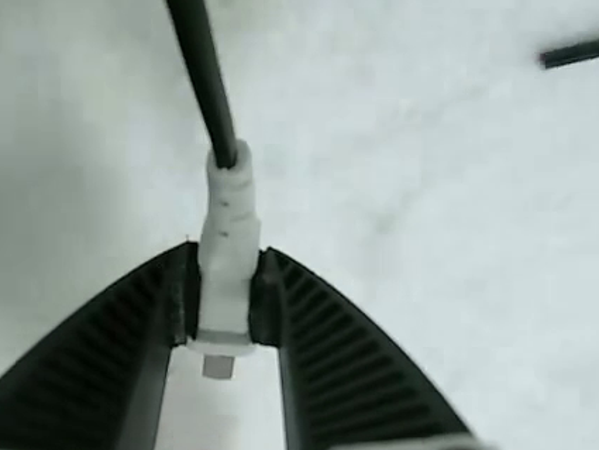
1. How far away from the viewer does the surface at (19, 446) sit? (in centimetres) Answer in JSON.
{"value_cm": 8.0}
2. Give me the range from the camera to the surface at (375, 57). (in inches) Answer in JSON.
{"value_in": 6.4}
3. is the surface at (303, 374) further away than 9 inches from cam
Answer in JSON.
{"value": false}
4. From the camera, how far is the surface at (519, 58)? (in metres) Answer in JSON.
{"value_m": 0.167}
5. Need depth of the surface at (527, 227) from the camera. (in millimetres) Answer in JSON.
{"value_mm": 187}
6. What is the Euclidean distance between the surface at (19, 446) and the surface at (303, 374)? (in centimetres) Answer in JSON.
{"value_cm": 4.1}
